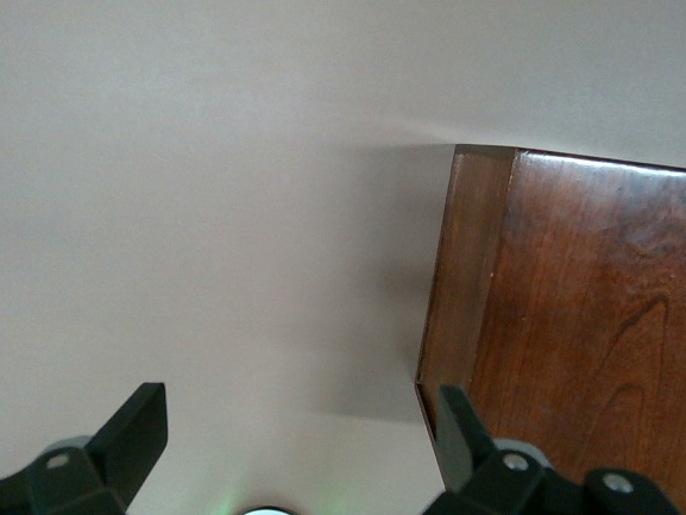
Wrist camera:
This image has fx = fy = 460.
**Tell me the along-axis distance from the gripper's tips to the box at (565, 313).**
I'd say 25.3 centimetres.

**On which side, left or right, of the fingers is the box at (565, 313)?**
That's right.

